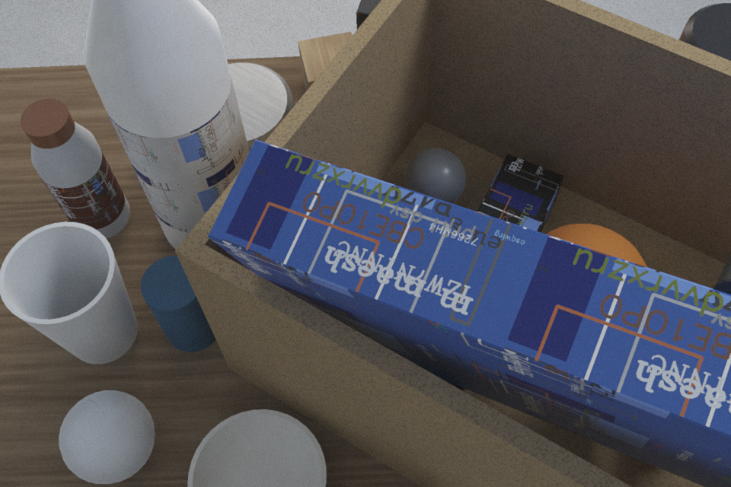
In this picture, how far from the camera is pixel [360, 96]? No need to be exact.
0.50 m
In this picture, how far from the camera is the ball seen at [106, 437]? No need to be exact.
0.48 m
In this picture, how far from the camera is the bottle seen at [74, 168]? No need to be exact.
0.53 m
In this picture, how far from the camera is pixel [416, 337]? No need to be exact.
0.37 m
